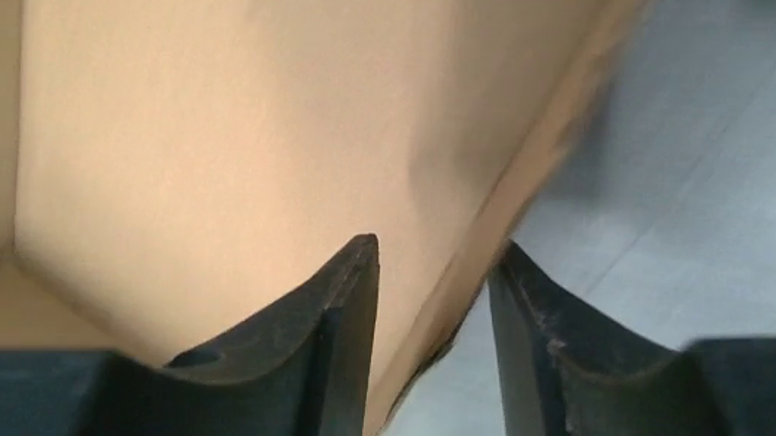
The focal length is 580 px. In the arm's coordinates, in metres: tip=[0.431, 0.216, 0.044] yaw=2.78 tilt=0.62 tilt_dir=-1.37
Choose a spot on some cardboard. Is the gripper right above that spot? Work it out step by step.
Cardboard: at (312, 31)
Going straight down, the gripper lands at: (462, 203)
Error right in the image ~ -0.045 m
Error up in the image ~ 0.049 m
Image right, in the arm's axes = (cos(yaw), sin(yaw)) = (cos(2.78), sin(2.78)) = (-0.935, 0.354)
Image up, in the arm's axes = (-sin(yaw), cos(yaw)) = (-0.354, -0.935)
Move = error right * image right + error up * image up = -0.045 * (-0.935, 0.354) + 0.049 * (-0.354, -0.935) = (0.025, -0.062) m
Goal = tip + move = (0.431, 0.216) + (0.025, -0.062) = (0.456, 0.154) m
Length of the move = sqrt(0.025**2 + (-0.062)**2) = 0.067 m
Lined up (within 0.02 m)? 0.067 >= 0.02, so no
